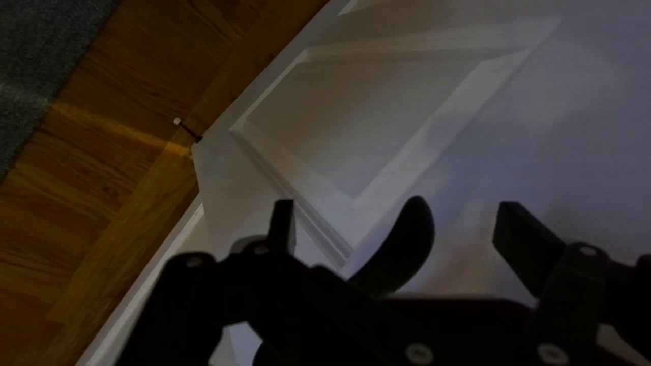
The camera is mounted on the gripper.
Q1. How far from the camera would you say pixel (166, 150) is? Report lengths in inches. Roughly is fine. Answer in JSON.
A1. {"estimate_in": 39}

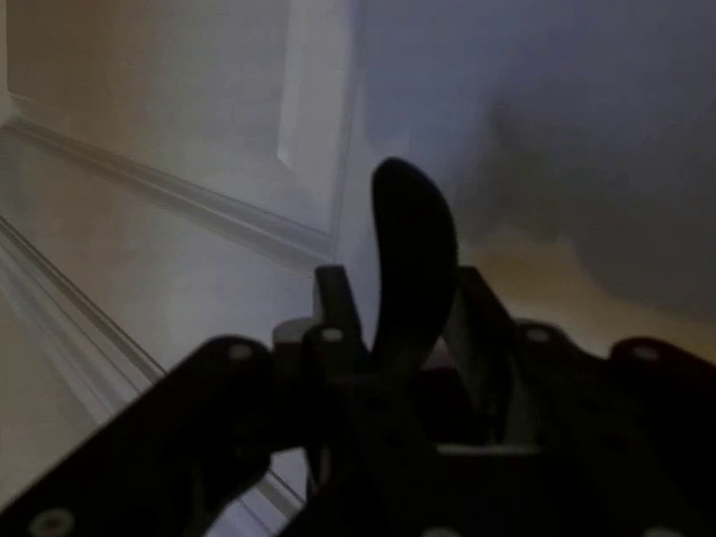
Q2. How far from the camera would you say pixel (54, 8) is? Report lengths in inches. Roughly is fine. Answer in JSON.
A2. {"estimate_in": 21}

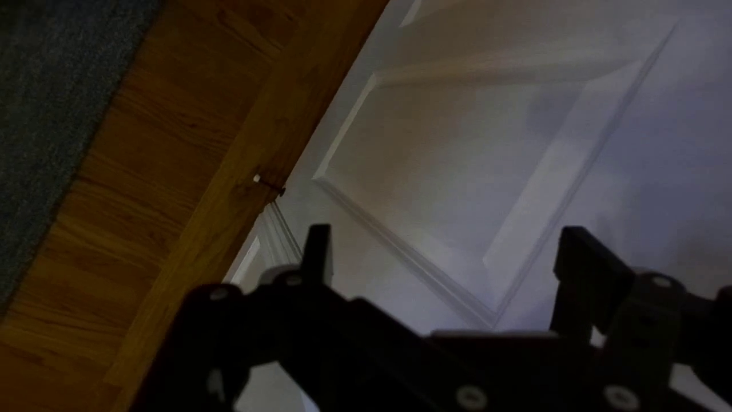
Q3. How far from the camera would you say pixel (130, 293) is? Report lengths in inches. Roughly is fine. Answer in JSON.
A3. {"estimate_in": 40}

